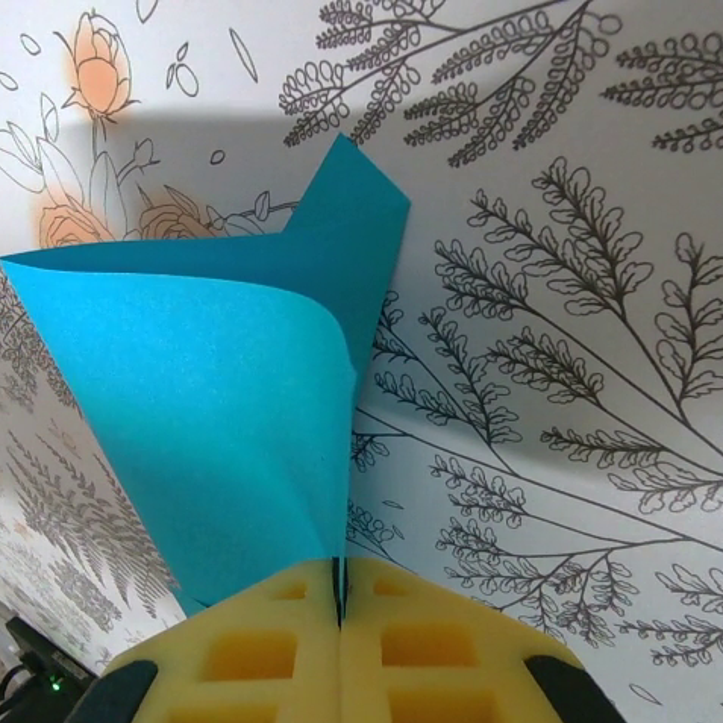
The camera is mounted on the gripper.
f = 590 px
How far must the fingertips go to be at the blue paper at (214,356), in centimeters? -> 4.4 centimeters.
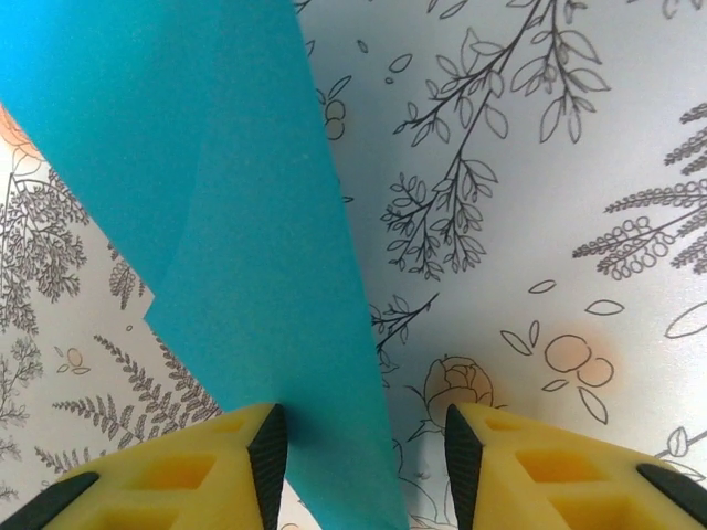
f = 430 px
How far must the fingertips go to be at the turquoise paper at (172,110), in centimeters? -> 9.0 centimeters.
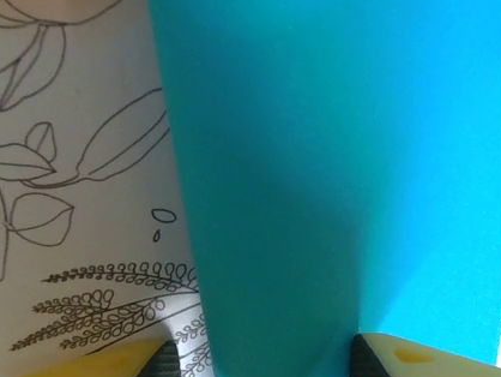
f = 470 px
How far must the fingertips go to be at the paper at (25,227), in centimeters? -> 5.1 centimeters.
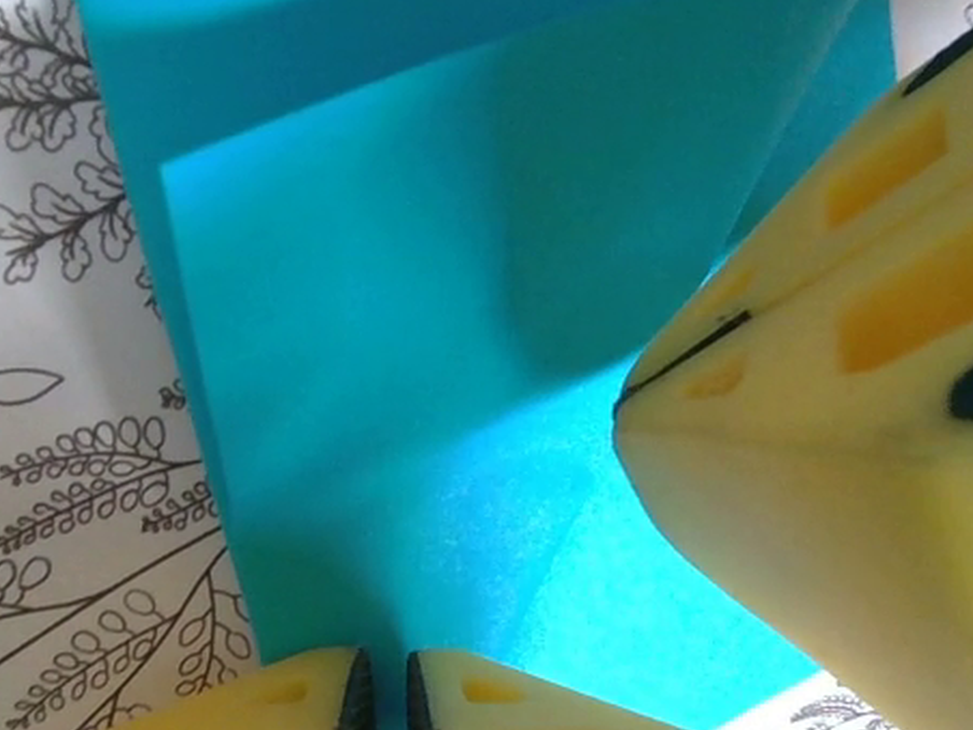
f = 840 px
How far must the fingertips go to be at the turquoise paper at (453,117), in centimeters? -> 6.2 centimeters.
